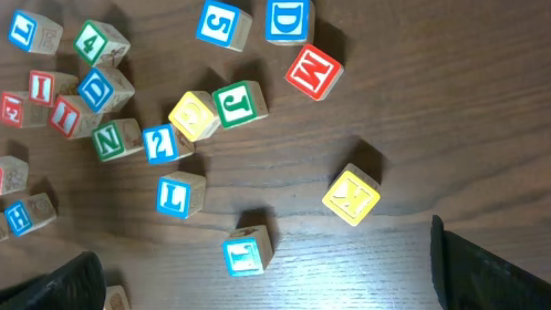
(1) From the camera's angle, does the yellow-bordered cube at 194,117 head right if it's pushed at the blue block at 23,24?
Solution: no
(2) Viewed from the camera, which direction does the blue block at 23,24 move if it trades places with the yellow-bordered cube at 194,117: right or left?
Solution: right
